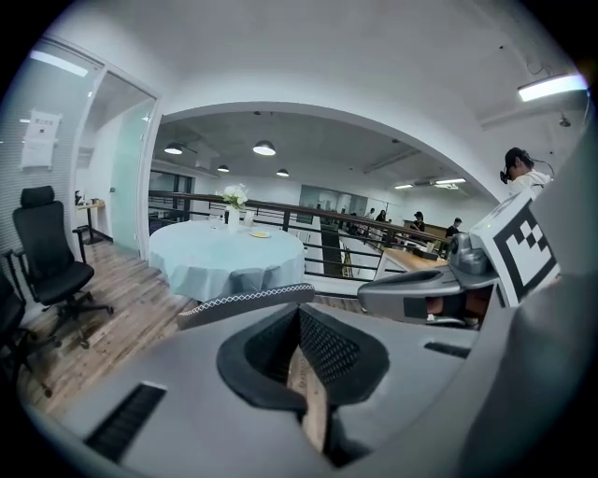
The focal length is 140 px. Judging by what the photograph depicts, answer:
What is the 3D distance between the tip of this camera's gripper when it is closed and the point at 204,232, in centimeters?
91.9

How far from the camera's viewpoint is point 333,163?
500.5 cm

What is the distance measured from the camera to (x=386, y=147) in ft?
11.061

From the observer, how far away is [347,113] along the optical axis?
122.8 centimetres

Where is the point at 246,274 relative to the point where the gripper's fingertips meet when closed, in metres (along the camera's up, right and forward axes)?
(-0.099, -0.203, 0.407)

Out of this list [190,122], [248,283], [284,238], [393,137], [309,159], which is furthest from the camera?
[309,159]

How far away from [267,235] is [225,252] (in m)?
0.416

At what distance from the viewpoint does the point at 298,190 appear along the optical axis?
5283mm

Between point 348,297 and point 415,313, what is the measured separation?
1.769m

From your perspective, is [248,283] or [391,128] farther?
[391,128]

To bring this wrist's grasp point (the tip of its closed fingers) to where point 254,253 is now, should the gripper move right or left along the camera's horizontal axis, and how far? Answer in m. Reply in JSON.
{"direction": "left", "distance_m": 0.210}

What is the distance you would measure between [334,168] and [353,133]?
181.9cm

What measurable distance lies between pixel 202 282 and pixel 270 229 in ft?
2.666

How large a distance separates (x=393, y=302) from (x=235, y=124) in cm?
497.0

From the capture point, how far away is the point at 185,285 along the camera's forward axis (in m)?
0.443

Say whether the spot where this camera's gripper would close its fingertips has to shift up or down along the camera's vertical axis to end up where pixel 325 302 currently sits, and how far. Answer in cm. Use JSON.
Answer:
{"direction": "down", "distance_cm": 70.5}

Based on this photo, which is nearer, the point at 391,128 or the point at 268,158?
the point at 391,128

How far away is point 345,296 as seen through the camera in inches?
63.14

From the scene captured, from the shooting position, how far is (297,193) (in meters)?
5.301

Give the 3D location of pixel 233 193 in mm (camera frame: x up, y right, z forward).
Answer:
(261, -395, 813)

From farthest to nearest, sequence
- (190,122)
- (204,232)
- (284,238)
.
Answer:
(190,122)
(284,238)
(204,232)

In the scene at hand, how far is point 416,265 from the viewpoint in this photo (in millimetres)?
873

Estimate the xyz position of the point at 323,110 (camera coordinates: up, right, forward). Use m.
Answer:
(1.409, 0.302, 1.265)

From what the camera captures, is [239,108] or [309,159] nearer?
[239,108]

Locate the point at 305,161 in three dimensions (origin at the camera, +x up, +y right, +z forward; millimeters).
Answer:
(2836, 313, 5054)

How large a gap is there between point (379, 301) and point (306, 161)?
5.754 metres

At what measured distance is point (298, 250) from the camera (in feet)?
2.656
